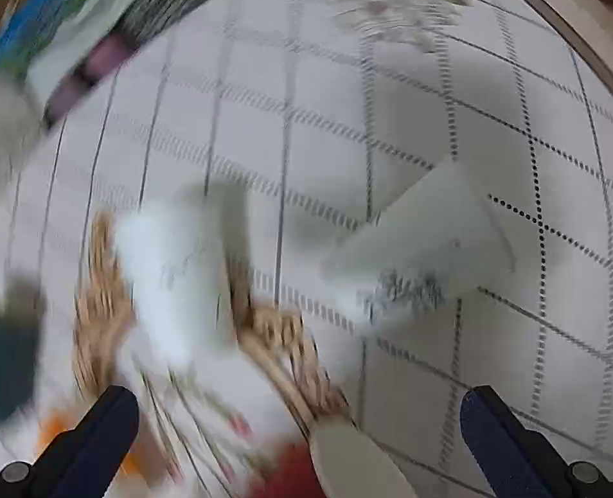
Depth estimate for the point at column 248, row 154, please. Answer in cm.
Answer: 28.2 cm
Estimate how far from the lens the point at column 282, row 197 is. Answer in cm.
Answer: 27.0 cm
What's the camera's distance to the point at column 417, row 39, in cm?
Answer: 27.2 cm
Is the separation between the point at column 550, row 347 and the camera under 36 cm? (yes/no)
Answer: yes
